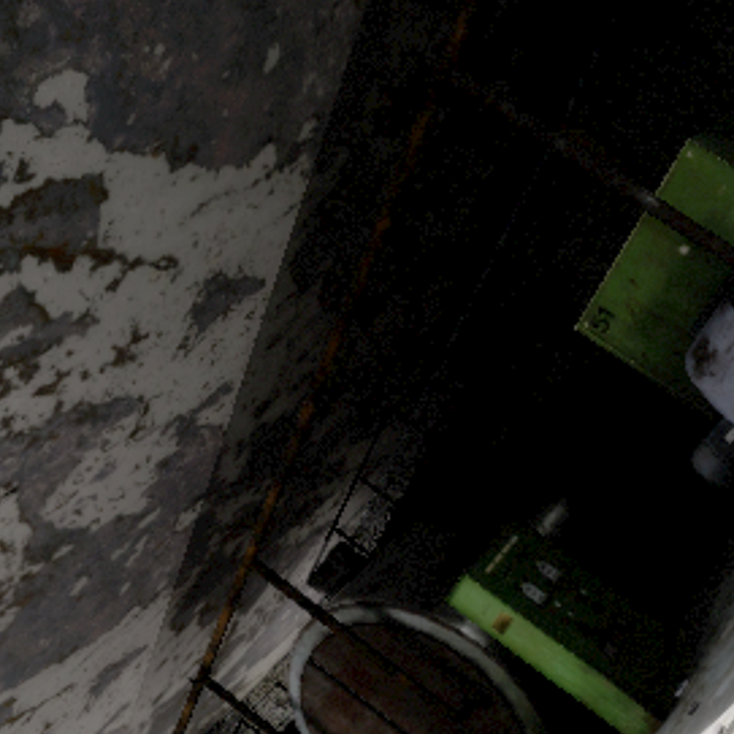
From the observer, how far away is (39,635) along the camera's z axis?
1210 centimetres

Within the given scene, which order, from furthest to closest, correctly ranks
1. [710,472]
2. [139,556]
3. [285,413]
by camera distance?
1. [285,413]
2. [139,556]
3. [710,472]

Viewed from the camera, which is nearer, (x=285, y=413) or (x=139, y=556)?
(x=139, y=556)

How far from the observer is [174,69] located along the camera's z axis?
821cm

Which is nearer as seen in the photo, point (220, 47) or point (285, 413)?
point (220, 47)

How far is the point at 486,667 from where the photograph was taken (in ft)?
28.6

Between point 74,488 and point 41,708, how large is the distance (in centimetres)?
513

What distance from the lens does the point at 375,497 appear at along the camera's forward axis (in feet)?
79.3

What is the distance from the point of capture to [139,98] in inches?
317

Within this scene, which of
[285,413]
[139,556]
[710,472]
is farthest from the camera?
[285,413]

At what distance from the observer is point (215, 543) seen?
15.8m

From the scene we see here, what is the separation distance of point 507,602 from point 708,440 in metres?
2.55

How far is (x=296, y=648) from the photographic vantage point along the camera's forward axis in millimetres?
10182

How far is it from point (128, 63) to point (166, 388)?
445cm

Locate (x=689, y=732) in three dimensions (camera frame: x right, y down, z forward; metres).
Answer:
(2.77, 3.15, 6.80)

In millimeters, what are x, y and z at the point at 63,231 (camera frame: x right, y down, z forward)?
(-2593, -1082, 8159)

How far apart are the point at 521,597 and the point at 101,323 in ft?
16.8

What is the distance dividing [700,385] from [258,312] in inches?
264

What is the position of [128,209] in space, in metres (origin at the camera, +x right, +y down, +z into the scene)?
(-2.17, -1.37, 8.72)

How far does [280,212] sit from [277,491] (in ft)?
12.5

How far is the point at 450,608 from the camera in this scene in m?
9.07

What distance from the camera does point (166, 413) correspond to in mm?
11550
